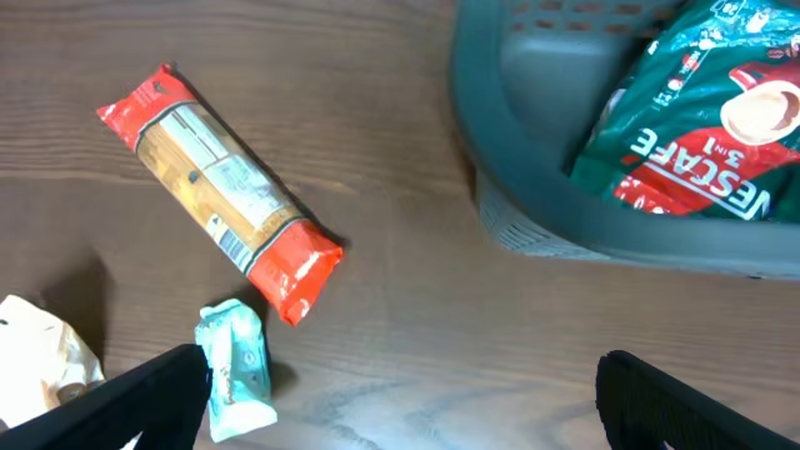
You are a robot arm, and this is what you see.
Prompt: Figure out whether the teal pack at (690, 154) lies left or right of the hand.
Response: Right.

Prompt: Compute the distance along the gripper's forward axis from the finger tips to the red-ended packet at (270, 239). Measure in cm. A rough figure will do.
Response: 26 cm.

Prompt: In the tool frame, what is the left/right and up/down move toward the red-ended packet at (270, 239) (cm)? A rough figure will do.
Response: Left 12 cm and down 11 cm.

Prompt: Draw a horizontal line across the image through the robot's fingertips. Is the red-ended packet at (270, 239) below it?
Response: No.

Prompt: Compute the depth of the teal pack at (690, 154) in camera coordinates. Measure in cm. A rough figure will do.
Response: 33 cm.

